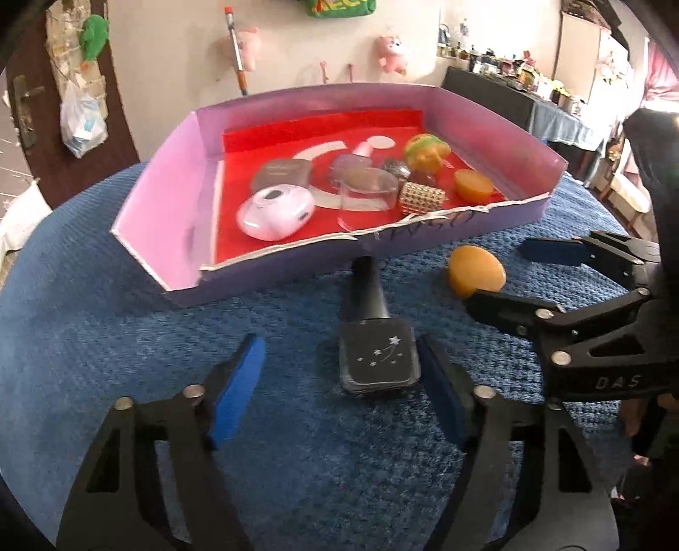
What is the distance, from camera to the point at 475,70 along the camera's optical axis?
1035mm

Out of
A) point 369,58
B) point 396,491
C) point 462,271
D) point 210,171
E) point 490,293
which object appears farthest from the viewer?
point 369,58

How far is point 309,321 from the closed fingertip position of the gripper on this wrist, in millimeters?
17

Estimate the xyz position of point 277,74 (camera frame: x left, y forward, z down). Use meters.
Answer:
(0.287, 0.983, -0.952)

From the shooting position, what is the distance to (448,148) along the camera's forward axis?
0.21 metres

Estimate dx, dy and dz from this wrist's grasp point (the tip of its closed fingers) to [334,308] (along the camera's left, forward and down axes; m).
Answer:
(0.001, 0.010, -0.015)

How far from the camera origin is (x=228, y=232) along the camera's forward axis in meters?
0.18

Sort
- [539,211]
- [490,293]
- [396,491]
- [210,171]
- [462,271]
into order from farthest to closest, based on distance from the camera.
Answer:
1. [210,171]
2. [539,211]
3. [462,271]
4. [490,293]
5. [396,491]

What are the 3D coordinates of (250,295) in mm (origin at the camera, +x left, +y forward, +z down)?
(50, 145, 14)

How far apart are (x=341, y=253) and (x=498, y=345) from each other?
4.01 inches

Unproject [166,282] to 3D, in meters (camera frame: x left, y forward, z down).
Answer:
(0.094, 0.123, 0.006)

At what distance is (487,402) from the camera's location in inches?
2.50

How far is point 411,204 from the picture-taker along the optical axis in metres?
0.17

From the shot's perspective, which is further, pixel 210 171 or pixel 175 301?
pixel 210 171

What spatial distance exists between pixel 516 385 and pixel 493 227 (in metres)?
0.11

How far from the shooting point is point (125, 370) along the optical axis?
110mm

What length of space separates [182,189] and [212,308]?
0.11 meters

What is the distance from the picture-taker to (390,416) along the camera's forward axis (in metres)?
0.10

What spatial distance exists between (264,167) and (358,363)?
17.8cm

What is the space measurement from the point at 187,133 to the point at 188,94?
3.846 ft

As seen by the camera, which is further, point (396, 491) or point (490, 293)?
point (490, 293)

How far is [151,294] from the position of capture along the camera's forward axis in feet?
0.48

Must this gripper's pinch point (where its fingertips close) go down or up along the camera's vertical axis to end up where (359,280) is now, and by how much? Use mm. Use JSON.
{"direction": "up", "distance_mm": 30}

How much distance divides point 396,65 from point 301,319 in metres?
1.43

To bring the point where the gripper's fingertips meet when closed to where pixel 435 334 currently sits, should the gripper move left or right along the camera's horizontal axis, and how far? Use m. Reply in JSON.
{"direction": "right", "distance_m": 0.052}

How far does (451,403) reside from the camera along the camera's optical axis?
0.07 metres

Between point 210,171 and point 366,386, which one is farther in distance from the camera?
point 210,171
